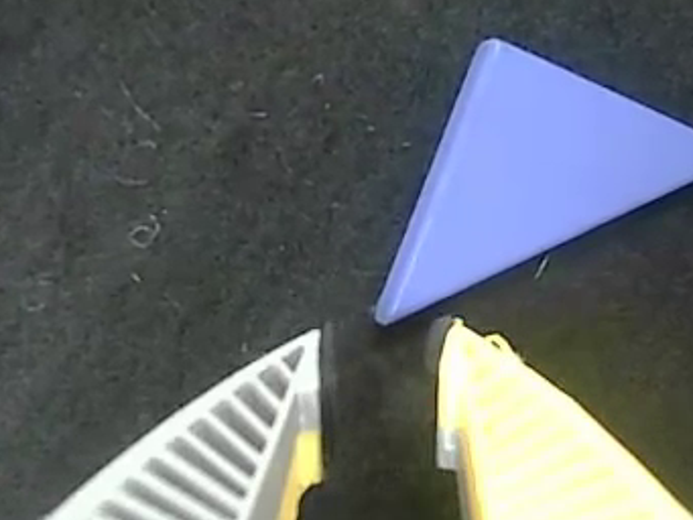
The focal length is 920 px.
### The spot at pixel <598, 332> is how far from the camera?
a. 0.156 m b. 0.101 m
a

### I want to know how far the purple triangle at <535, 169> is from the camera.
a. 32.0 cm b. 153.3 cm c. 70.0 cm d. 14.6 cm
d

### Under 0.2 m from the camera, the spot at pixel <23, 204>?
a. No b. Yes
b

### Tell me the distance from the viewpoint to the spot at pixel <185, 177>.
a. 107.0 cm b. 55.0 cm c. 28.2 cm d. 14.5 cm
d

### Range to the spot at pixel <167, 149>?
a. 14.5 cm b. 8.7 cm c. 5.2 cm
a

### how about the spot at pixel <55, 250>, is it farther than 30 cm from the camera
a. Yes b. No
b

